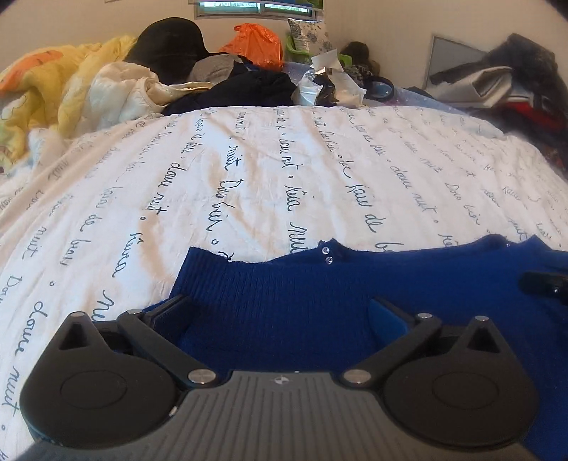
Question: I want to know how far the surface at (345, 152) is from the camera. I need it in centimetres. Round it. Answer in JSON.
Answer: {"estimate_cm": 32}

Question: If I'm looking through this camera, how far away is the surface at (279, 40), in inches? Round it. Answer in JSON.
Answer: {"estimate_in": 42}

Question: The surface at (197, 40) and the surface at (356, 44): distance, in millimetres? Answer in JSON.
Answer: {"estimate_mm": 2173}

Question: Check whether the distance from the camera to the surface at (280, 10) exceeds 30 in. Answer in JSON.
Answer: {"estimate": true}

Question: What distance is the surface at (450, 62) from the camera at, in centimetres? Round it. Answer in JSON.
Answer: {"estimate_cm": 146}

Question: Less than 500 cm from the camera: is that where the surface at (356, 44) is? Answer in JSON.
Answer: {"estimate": true}

